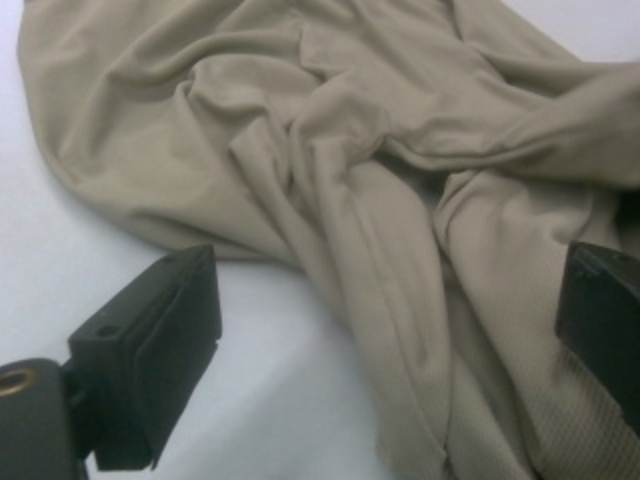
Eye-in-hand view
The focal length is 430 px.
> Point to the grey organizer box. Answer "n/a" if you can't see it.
n/a
> How far off is the spot at pixel (483,83) from whoever took this picture, in centimetres? Round it. Just the number.
21
> what is distance between the spot at pixel (369,323) and the spot at pixel (499,435)
[centimetres] Round it. Just the number.
4
> What distance separates the tan cloth at (403,249) from the camera, in centimetres? Round it. Just the number. Answer "n/a" if you can't see it.
15
